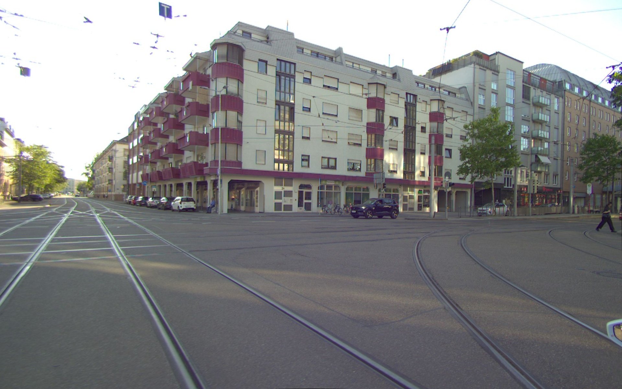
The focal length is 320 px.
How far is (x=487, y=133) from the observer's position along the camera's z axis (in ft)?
99.8

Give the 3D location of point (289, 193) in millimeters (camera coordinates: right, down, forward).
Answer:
(-2388, -382, 31932)

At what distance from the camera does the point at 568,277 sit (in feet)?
20.9

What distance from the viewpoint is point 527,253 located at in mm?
8835

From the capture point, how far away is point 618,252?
9.61 meters

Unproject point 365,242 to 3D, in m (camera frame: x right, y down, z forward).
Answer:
(1.69, 1.44, 10.42)

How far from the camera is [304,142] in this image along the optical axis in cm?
3276

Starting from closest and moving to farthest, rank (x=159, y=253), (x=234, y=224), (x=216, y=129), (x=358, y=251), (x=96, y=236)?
(x=159, y=253)
(x=358, y=251)
(x=96, y=236)
(x=234, y=224)
(x=216, y=129)

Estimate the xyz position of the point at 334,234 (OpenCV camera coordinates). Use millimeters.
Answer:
(868, 1443, 12830)

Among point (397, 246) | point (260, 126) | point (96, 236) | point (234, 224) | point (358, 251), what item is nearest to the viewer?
point (358, 251)

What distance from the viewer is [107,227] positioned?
13620mm

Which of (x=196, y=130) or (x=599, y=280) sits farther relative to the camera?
(x=196, y=130)

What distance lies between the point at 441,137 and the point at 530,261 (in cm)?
3775

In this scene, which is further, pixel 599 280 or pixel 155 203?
pixel 155 203

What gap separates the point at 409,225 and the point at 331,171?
16931mm

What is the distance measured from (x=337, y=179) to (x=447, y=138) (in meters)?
19.9

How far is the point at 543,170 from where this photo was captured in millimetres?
58959

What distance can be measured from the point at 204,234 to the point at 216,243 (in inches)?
105

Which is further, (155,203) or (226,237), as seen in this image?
(155,203)

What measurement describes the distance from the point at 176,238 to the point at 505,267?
9519 mm

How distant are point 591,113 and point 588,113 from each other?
1993mm

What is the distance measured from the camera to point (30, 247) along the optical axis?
8.47m

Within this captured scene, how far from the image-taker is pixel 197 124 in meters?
30.7
